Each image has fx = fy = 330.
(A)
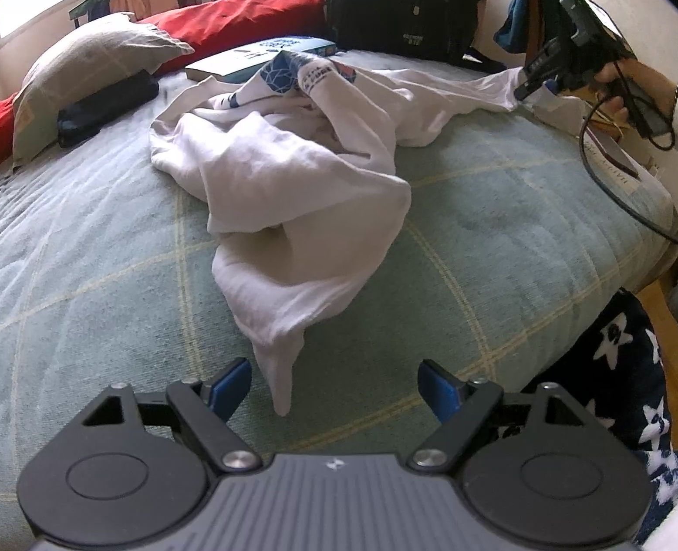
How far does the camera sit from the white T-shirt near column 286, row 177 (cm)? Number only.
14.3

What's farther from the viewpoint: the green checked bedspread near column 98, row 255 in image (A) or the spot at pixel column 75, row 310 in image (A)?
green checked bedspread near column 98, row 255 in image (A)

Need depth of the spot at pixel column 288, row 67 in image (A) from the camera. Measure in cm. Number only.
20.3

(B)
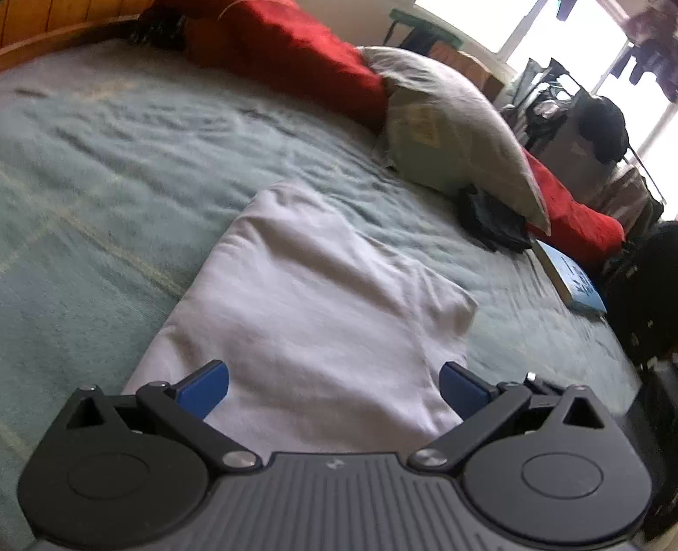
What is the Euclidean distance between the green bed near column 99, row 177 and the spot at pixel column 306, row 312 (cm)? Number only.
22.7

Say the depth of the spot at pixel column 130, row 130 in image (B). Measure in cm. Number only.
29.2

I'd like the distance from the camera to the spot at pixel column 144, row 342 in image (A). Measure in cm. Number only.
16.4

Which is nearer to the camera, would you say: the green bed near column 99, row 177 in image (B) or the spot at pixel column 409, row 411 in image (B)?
spot at pixel column 409, row 411 in image (B)

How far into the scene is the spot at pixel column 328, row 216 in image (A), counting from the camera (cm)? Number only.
15.4

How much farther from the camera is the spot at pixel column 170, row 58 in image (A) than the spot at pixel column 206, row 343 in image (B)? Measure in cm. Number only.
33.2

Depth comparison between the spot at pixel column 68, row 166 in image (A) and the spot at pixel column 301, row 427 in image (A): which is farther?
spot at pixel column 68, row 166 in image (A)

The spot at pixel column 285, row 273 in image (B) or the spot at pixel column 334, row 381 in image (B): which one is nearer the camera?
spot at pixel column 334, row 381 in image (B)

